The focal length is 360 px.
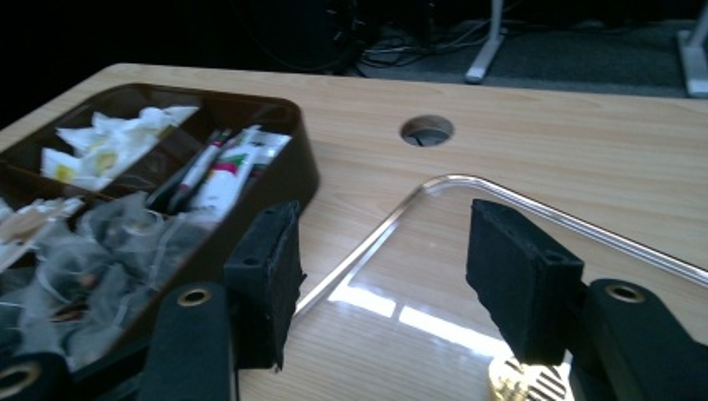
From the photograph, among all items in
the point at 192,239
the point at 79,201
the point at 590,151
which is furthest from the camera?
the point at 590,151

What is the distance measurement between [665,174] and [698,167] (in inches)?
0.94

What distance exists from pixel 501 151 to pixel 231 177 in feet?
0.719

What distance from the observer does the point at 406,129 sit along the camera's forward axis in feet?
1.167

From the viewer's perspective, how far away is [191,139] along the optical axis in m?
0.329

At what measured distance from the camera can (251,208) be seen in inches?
9.03

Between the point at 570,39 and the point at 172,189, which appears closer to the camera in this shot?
the point at 172,189

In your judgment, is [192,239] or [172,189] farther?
[172,189]

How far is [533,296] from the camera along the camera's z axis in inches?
2.77

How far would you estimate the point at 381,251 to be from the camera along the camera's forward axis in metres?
0.255

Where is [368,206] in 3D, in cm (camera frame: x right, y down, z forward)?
(1.2, 0.5, 28.7)

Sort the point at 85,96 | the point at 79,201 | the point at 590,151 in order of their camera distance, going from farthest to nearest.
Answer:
the point at 85,96, the point at 590,151, the point at 79,201

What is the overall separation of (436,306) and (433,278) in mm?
20

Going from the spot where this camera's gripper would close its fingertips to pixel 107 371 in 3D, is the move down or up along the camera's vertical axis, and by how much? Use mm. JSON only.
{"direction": "down", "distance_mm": 21}

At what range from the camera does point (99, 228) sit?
9.24 inches

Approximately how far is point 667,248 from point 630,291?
21.7 centimetres

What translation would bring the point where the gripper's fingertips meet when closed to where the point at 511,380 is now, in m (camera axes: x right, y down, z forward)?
(0.066, 0.078, 0.057)

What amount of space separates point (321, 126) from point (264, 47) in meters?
1.411

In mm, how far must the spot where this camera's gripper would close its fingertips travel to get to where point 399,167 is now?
205

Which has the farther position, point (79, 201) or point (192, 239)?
point (79, 201)

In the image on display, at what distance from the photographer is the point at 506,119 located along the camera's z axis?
13.16 inches

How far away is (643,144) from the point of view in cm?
28.7

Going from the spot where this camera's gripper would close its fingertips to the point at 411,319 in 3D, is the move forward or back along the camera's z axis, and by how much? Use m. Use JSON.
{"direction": "forward", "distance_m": 0.105}

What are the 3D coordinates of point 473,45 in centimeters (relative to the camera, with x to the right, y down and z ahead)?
(59.8, -76.9, 180.0)

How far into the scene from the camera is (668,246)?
22.5cm

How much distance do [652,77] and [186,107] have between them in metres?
1.725

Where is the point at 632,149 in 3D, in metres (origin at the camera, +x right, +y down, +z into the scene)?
(0.221, -0.040, 0.285)
